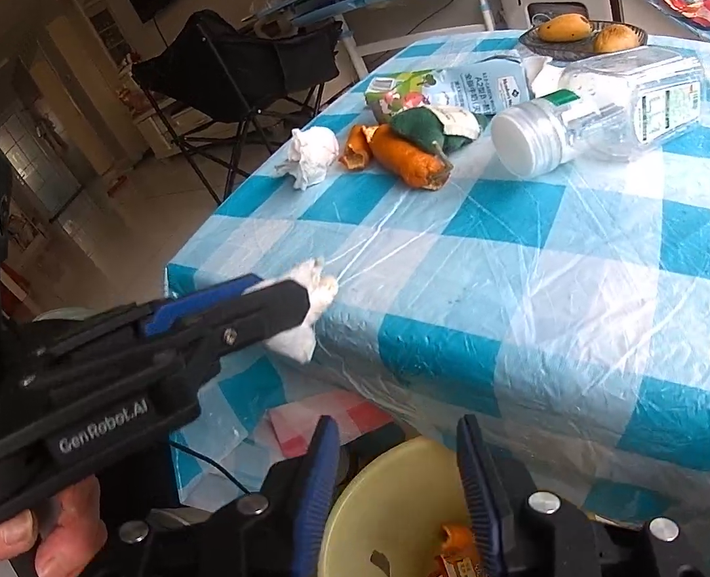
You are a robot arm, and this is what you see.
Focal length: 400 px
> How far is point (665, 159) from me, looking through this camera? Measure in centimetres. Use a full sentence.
Point (665, 159) sits 18 centimetres from the camera.
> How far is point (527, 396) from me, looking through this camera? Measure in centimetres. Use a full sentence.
Point (527, 396) sits 14 centimetres from the camera.
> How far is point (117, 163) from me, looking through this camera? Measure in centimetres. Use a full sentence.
Point (117, 163) sits 363 centimetres from the camera.
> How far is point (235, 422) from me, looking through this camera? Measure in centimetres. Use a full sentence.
Point (235, 422) sits 32 centimetres from the camera.
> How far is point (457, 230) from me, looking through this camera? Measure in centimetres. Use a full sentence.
Point (457, 230) sits 20 centimetres from the camera.
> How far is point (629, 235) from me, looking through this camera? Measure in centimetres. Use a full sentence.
Point (629, 235) sits 15 centimetres from the camera.
